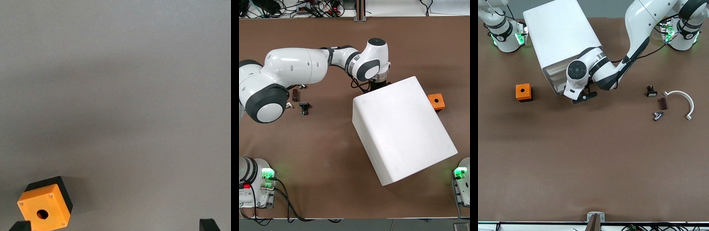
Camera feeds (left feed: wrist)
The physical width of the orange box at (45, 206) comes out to 0.094 meters.
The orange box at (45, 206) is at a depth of 0.522 meters.
